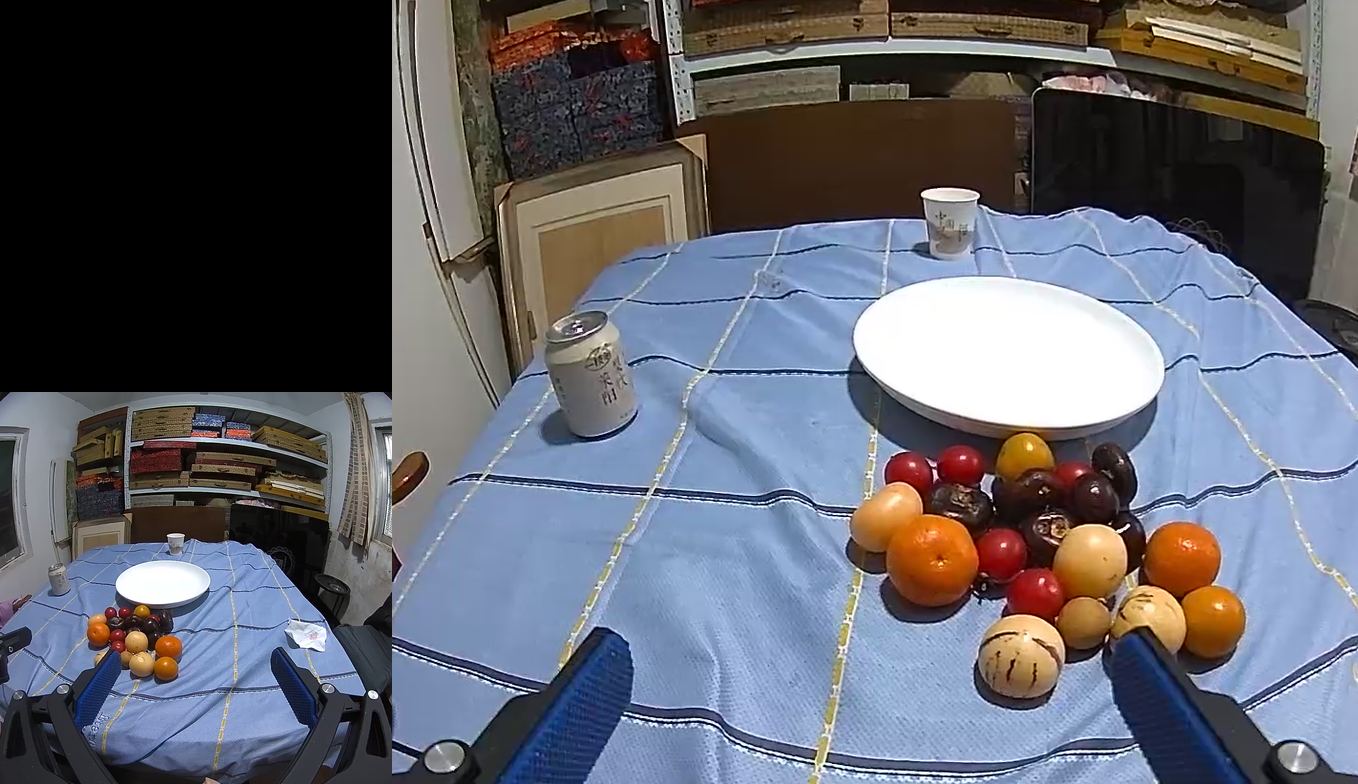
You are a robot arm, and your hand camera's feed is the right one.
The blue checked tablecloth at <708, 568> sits 32 cm from the camera.
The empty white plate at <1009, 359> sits 51 cm from the camera.
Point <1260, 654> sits 24 cm from the camera.
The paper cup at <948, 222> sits 71 cm from the camera.
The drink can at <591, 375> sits 42 cm from the camera.
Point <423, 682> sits 24 cm from the camera.
